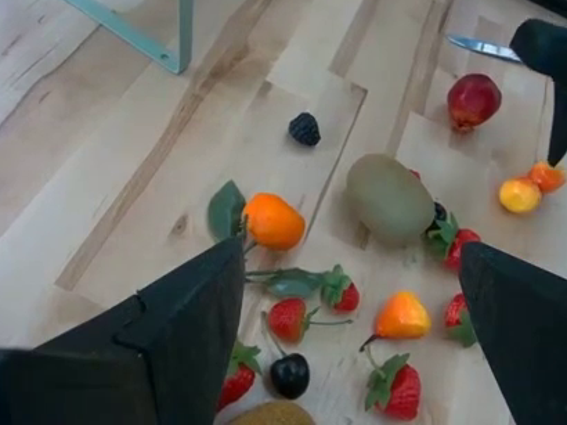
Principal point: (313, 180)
What would the camera-frame (x right, y down, z forward) coordinates of the kiwi be, in inches, if you shifted the origin to the gripper's fingertips?
Answer: (1.8, -0.2, 8.2)
Along the camera axes (x right, y down, z forward), how far is the leaf from the camera in each direction? Give signed values in inches.
Answer: (-2.4, 0.9, 12.4)
